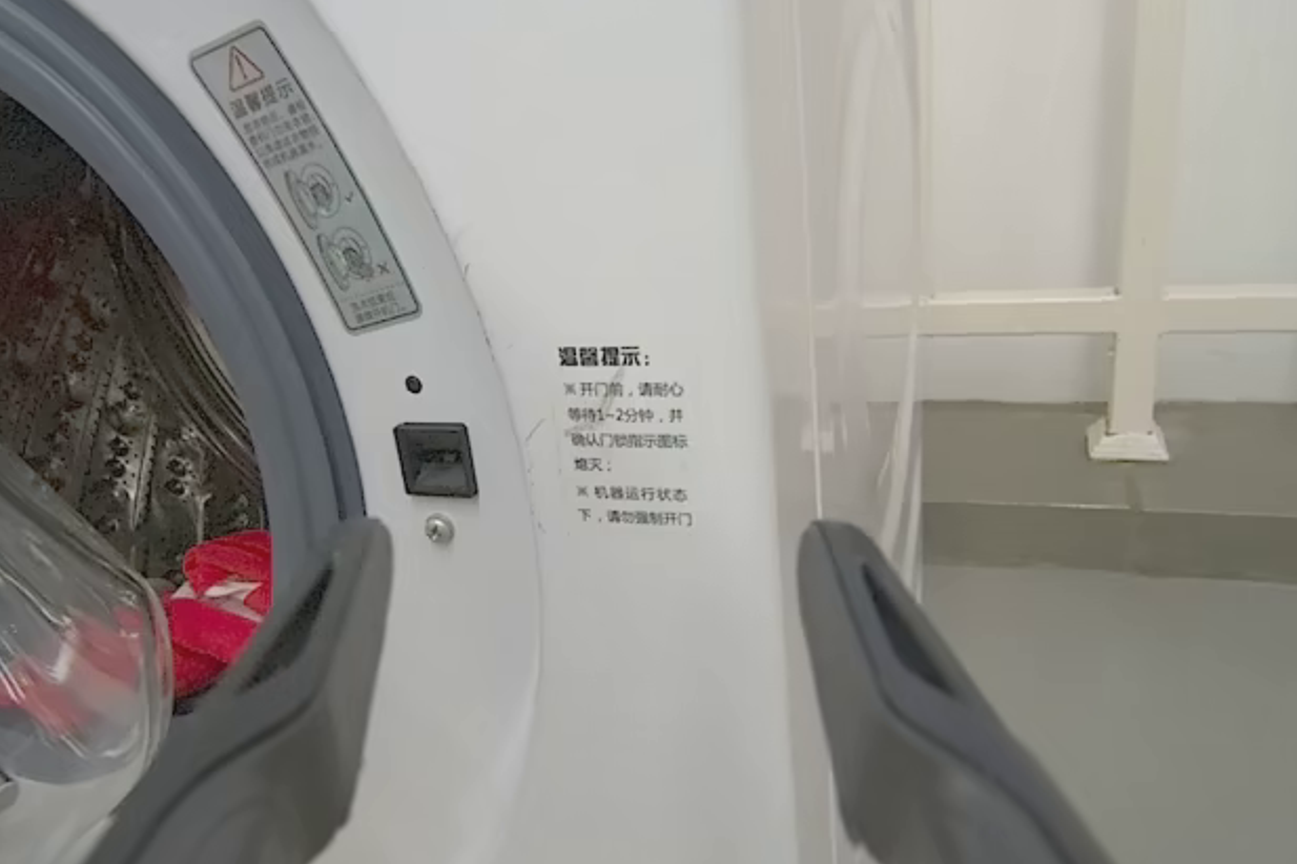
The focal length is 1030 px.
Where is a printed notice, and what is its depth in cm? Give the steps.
Pixel: (623, 413)
Edges: (621, 346), (629, 529)
Span in pixels = √((629 − 621)² + (529 − 346)²) = 183 px
Physical span ≈ 4.5 cm
Distance = focal length × physical span ÷ span in pixels = 1030 × 4.5 ÷ 183 = 25.3 cm
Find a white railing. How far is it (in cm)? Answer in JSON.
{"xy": [1157, 307], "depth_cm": 101.6}
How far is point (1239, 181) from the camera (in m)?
1.010
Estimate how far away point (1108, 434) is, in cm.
107.0
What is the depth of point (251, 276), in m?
0.284
